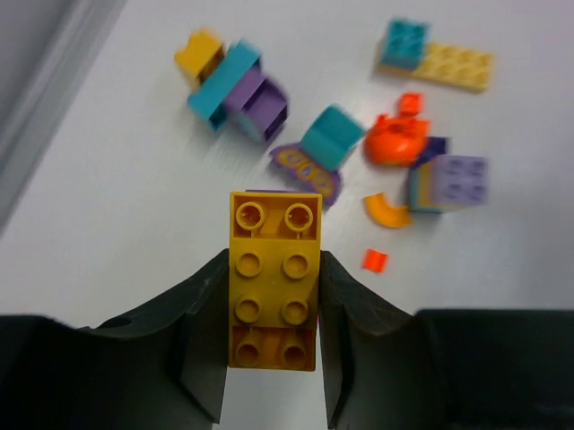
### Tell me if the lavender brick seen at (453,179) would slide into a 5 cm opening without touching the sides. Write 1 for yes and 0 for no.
1

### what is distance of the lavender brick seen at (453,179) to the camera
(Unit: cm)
Its depth is about 23 cm.

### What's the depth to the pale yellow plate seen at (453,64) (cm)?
About 30 cm.

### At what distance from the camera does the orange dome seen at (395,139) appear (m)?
0.27 m, roughly.

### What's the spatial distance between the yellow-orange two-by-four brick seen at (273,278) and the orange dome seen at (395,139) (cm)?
Straight line: 19 cm.

